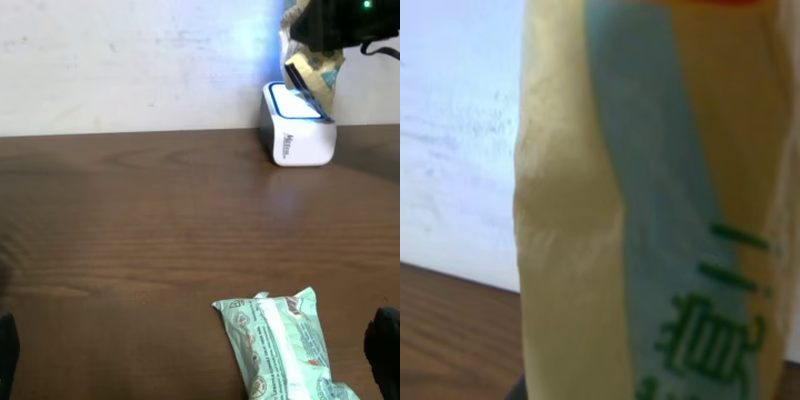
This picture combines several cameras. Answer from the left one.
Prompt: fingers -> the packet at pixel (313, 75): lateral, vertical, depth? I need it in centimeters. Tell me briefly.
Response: It's 14.0 centimetres to the right, 1.9 centimetres up and 36.1 centimetres forward.

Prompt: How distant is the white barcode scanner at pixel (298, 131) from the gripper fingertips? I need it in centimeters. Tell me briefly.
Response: Distance is 42.7 centimetres.

